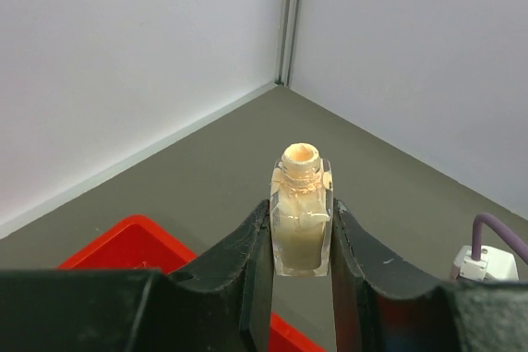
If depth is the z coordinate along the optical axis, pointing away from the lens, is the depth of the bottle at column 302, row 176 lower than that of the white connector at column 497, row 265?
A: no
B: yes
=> B: yes
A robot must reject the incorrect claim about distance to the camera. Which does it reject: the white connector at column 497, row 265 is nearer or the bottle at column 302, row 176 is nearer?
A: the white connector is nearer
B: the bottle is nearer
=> A: the white connector is nearer
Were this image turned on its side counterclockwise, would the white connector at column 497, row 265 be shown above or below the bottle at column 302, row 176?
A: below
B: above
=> B: above
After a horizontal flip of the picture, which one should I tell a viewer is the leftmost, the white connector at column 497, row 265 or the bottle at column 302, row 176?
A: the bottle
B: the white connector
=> B: the white connector
